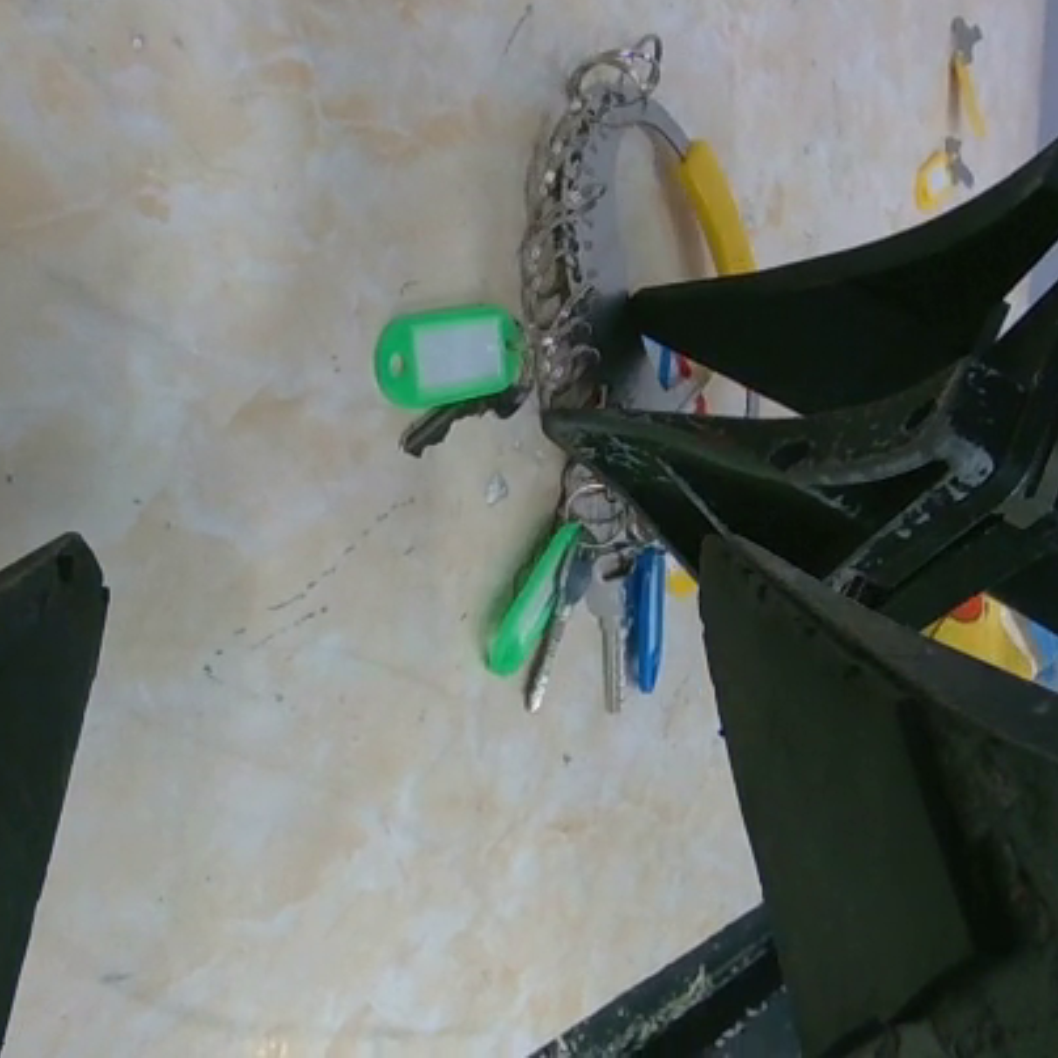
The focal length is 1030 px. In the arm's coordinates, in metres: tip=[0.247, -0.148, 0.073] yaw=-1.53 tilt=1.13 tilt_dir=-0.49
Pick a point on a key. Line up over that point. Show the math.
Key: at (577, 572)
Where the gripper would land: (159, 537)
Offset right in the image ~ 0.140 m
Offset up in the image ~ -0.019 m
Image right, in the arm's axes = (cos(yaw), sin(yaw)) = (cos(-1.53), sin(-1.53)) = (0.041, -0.999)
Image up, in the arm's axes = (-sin(yaw), cos(yaw)) = (0.999, 0.041)
Move = offset right * image right + offset up * image up = 0.140 * (0.041, -0.999) + (-0.019) * (0.999, 0.041) = (-0.013, -0.141) m
New position = tip + move = (0.247, -0.148) + (-0.013, -0.141) = (0.234, -0.289) m
Distance to move = sqrt((-0.013)**2 + (-0.141)**2) = 0.142 m
Lined up before moving (within 0.02 m)? 0.142 >= 0.02, so no
